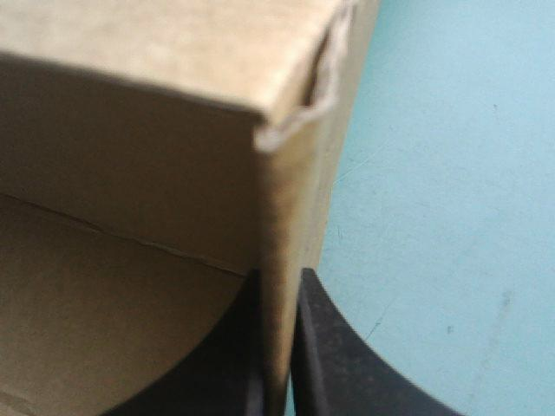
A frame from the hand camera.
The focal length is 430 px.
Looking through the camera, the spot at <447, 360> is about 0.222 metres away.
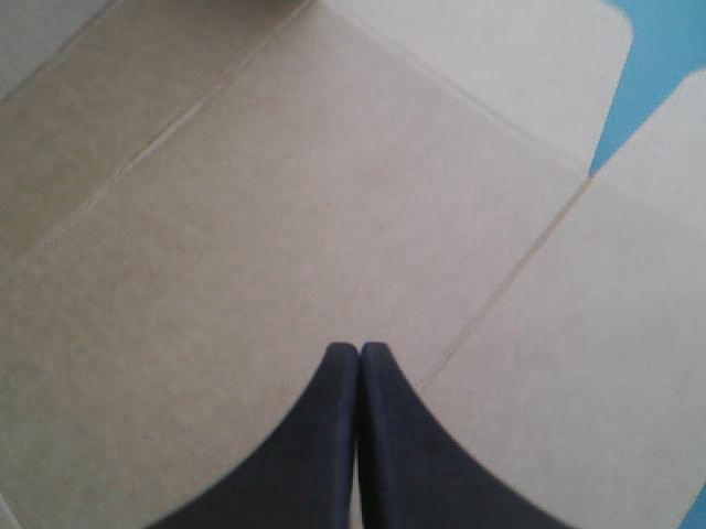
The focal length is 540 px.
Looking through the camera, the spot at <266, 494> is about 0.066 metres away.
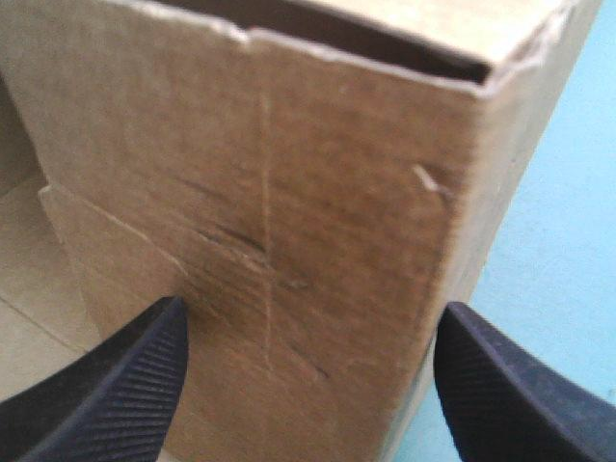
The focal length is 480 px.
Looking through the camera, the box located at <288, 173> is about 0.082 metres away.
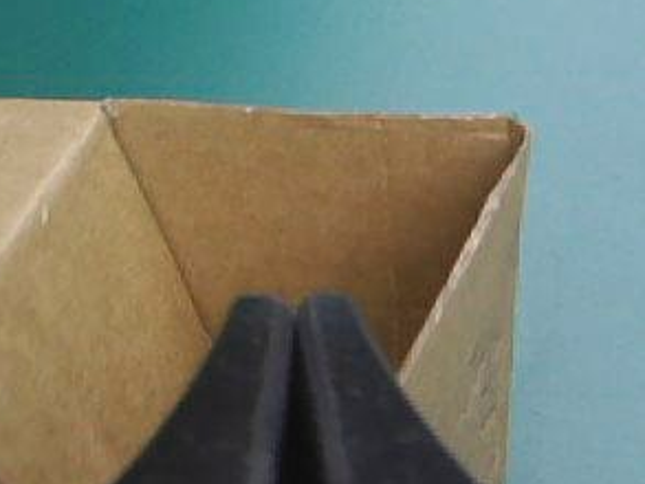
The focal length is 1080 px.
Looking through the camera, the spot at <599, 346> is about 0.394 metres away.
